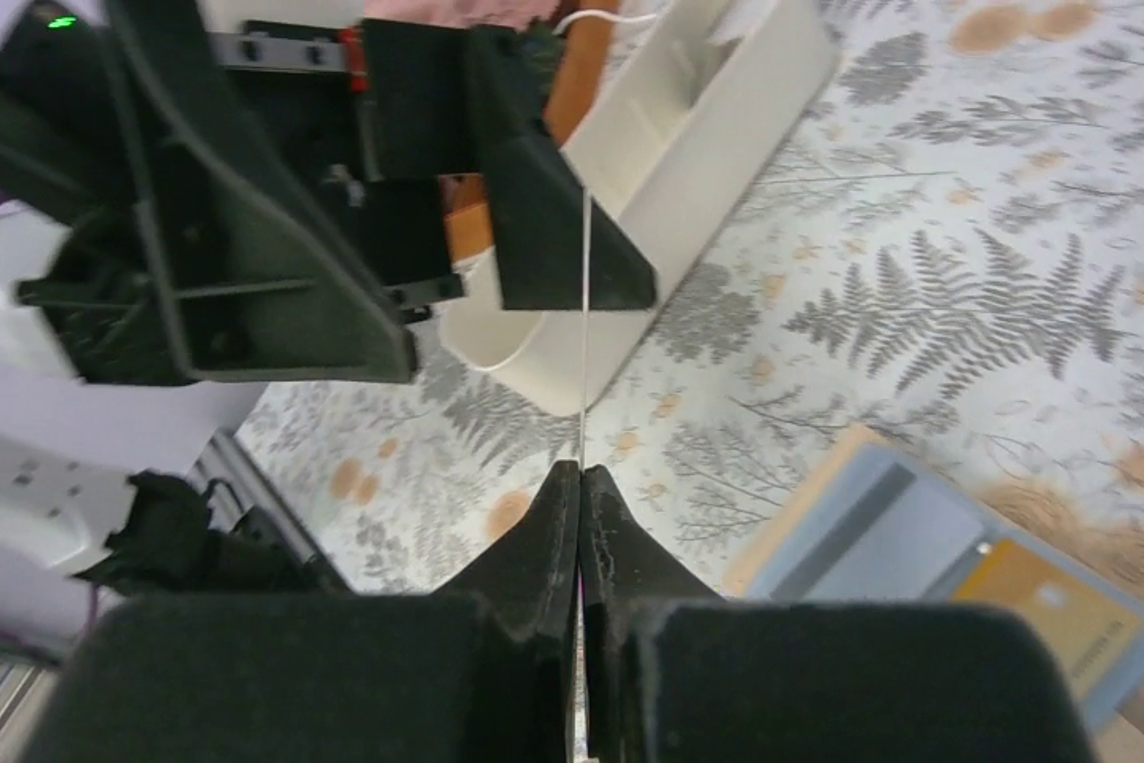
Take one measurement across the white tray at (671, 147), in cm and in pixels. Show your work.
Actual span: about 12.4 cm
Opposite edges: (573, 134), (713, 235)
Span in the image = sqrt((713 - 573)^2 + (235 - 134)^2) = 173 px
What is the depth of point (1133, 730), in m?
0.232
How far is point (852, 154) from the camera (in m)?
0.429
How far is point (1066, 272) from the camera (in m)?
0.319
